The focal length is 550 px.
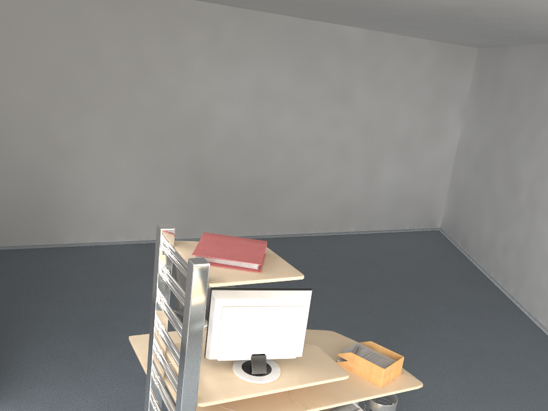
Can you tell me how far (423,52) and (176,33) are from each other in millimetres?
3791

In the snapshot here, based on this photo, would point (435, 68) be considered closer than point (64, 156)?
No

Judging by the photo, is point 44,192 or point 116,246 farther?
point 116,246

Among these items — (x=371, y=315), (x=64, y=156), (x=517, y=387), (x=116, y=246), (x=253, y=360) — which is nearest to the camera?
(x=253, y=360)

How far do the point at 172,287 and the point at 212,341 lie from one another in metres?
0.35

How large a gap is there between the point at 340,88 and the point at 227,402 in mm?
5917

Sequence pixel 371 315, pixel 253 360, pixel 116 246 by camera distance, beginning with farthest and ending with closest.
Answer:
pixel 116 246, pixel 371 315, pixel 253 360

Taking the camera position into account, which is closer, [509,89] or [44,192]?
[44,192]

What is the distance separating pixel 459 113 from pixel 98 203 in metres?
5.78

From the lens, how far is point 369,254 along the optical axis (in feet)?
25.1

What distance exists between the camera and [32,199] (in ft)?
20.5

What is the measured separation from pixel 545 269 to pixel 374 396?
12.8 feet

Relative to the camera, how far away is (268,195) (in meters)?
7.67

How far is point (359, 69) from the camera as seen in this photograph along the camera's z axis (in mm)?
7787

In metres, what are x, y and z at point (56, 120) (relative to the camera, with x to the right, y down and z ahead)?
(-2.43, -0.95, 6.12)

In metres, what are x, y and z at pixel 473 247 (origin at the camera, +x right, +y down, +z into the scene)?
(2.88, 0.60, 7.97)

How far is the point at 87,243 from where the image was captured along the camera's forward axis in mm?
6645

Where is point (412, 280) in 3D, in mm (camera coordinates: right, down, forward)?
(1727, 936, 6870)

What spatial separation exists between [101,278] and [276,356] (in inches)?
138

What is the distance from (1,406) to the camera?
3602 mm

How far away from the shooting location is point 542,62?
6.65m

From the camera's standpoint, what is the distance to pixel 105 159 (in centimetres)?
649

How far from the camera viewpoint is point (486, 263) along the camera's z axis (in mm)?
7472
